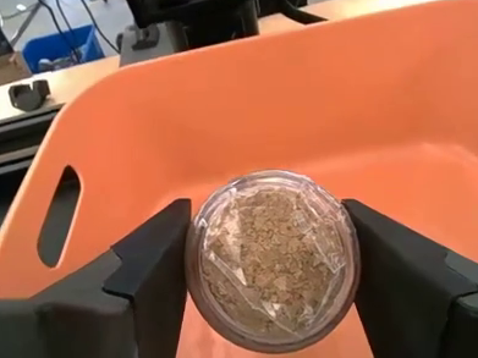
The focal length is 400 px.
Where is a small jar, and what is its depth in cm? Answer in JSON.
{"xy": [272, 240], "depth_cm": 8.4}
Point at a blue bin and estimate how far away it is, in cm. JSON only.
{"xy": [49, 47], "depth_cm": 235.3}
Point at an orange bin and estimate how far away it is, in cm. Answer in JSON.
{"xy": [396, 102], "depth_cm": 19.8}
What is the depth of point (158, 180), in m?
0.209
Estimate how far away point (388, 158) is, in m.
0.208
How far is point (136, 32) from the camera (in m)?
0.348
